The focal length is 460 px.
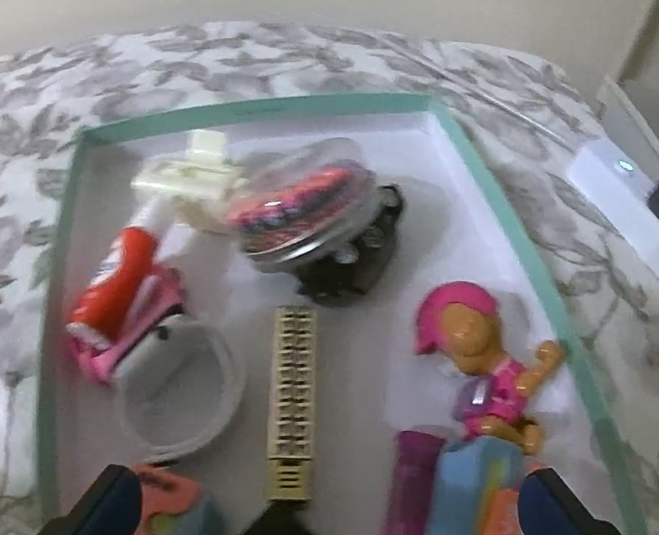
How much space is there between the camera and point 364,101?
294 millimetres

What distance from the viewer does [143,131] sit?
267 millimetres

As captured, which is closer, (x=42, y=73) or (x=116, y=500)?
(x=116, y=500)

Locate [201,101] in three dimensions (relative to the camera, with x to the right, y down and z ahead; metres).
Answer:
(-0.096, -0.129, 0.322)

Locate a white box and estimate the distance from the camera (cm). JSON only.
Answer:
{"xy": [624, 206], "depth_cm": 27.9}

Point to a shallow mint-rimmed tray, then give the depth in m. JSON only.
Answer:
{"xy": [506, 228], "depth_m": 0.240}

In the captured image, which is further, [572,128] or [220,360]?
[572,128]

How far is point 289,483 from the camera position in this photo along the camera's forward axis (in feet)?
0.490

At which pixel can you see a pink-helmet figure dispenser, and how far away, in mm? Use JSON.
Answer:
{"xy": [474, 354], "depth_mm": 175}

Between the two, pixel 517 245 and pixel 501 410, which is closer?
pixel 501 410

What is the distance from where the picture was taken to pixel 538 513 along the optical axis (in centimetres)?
8.7

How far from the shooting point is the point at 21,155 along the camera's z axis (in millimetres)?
284

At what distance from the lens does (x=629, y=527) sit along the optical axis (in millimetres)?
144

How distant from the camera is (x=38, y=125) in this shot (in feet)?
0.994

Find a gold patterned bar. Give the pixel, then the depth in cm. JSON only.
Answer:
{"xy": [291, 398], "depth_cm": 17.0}

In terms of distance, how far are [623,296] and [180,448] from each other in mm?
269

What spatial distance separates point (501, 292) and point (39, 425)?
23.2 cm

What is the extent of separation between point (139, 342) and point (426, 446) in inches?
4.80

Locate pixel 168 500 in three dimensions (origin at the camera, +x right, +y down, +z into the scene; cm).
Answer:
(-5.9, 8.2, 14.1)

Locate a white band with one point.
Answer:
(177,398)

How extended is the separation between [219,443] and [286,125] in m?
0.205

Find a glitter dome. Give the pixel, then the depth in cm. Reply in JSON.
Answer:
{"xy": [304, 210], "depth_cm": 18.7}

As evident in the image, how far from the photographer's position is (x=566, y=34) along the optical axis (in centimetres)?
43.1
